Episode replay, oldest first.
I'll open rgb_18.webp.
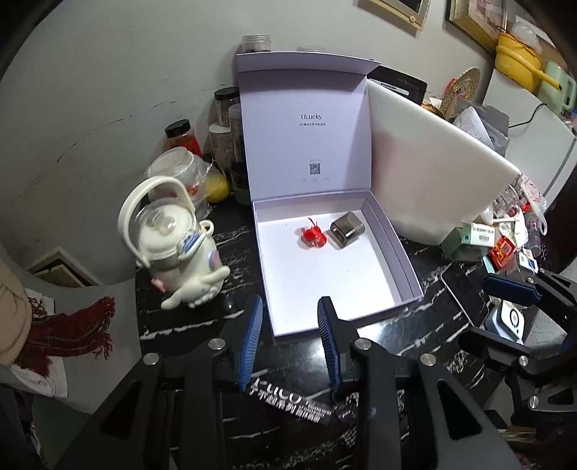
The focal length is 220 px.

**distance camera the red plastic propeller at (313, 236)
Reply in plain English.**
The range from the camera to the red plastic propeller at (313, 236) is 373 mm.

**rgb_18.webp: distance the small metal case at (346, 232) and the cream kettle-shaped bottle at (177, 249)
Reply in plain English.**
The vector from the small metal case at (346, 232) to the cream kettle-shaped bottle at (177, 249) has a length of 265 mm.

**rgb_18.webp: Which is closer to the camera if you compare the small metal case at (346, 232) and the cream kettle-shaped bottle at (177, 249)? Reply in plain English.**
In the comparison between the small metal case at (346, 232) and the cream kettle-shaped bottle at (177, 249), the closer to the camera is the cream kettle-shaped bottle.

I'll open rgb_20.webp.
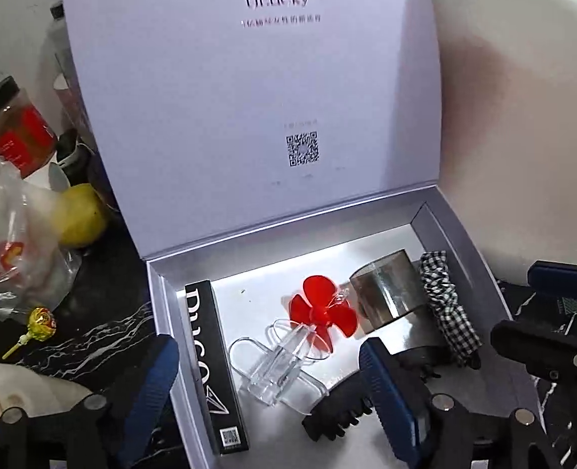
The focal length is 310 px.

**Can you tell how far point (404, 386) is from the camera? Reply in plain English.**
The camera is separated from point (404, 386) by 80 mm.

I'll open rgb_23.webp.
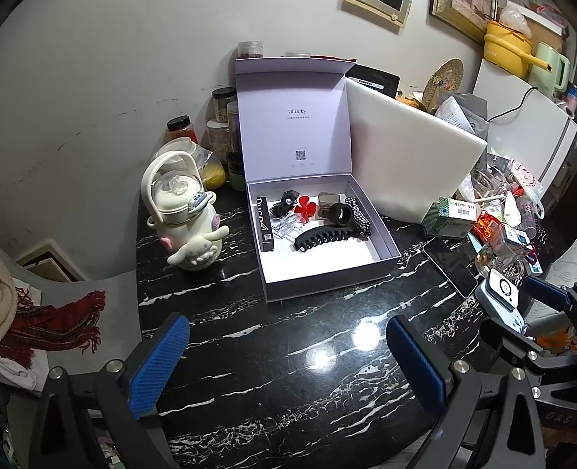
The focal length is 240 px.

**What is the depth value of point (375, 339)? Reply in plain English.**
The scene depth at point (375, 339) is 327 mm.

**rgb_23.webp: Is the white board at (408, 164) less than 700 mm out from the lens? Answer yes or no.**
yes

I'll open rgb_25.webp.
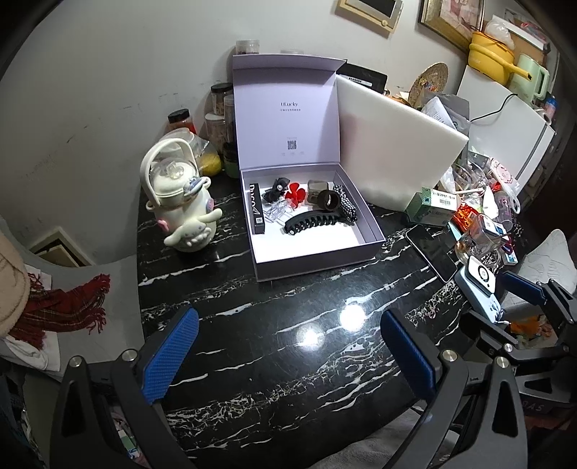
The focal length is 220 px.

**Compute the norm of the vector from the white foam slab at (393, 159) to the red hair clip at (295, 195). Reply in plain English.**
The vector from the white foam slab at (393, 159) to the red hair clip at (295, 195) has a length of 221 mm.

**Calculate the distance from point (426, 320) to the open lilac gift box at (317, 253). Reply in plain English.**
The open lilac gift box at (317, 253) lies at a distance from point (426, 320) of about 245 mm.

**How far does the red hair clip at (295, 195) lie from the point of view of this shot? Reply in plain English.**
The picture puts the red hair clip at (295, 195) at a depth of 444 mm.

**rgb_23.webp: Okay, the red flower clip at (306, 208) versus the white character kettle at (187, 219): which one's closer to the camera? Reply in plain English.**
Checking the red flower clip at (306, 208) against the white character kettle at (187, 219), the one with less depth is the white character kettle.

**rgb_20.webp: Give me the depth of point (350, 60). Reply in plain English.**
In camera coordinates, point (350, 60) has a depth of 159 mm.

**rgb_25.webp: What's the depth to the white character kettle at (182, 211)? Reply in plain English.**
The picture puts the white character kettle at (182, 211) at a depth of 293 mm.

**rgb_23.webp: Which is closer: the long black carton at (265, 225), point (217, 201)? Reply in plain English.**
Between point (217, 201) and the long black carton at (265, 225), the nearer to the camera turns out to be the long black carton at (265, 225).

